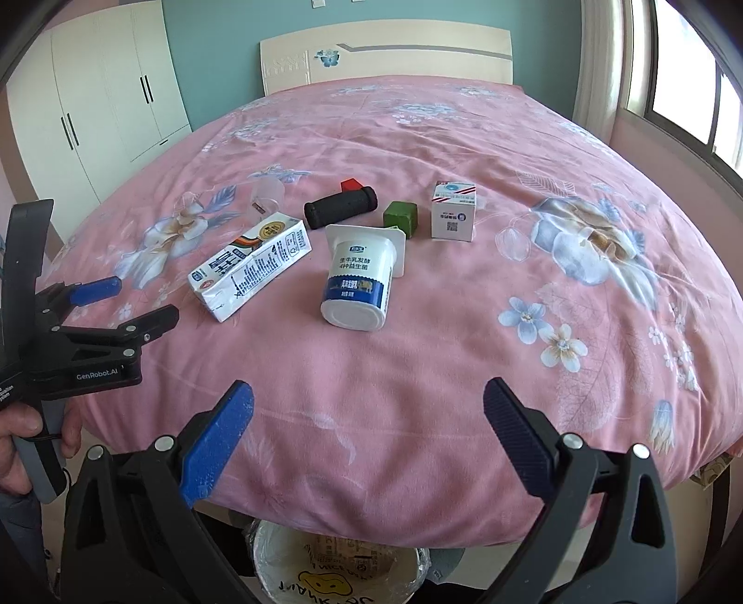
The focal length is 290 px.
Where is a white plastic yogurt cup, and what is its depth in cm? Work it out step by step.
Location: (367, 254)
Edge pixels: (359, 330), (366, 227)
Size in the image = √((366 - 359)² + (330 - 227)²) = 103 px
Actual size ≈ 7.7 cm
Distance = focal length · actual size / size in the image = 290 · 7.7 / 103 = 21.7 cm
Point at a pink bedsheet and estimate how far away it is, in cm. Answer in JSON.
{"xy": [586, 292], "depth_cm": 21.6}
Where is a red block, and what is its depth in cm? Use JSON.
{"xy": [349, 185], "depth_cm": 35.2}
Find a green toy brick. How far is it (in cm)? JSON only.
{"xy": [400, 214], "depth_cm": 28.3}
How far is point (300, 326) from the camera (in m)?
0.22
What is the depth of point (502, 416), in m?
0.09
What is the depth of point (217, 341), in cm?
21.6
